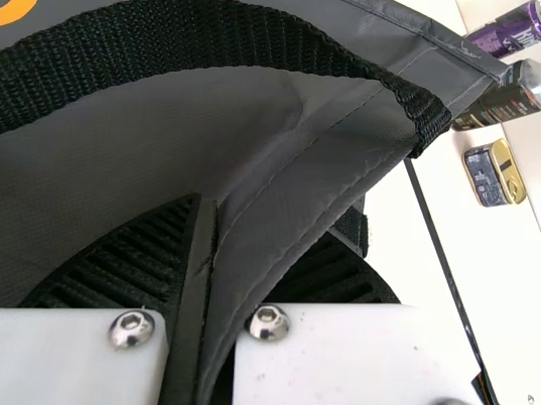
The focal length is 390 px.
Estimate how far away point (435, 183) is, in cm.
55.3
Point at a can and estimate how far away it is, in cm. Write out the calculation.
Location: (493, 171)
Endpoints: (482, 146), (505, 204)
Size in the image = √((505 - 482)² + (204 - 146)²) = 62 px
True size ≈ 9.2 cm
Depth = focal length × true size / size in the image = 390 × 9.2 / 62 = 57.9 cm
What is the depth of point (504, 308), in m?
0.569
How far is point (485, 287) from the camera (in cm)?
55.7
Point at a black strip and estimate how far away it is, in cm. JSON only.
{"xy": [427, 221], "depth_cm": 52.4}
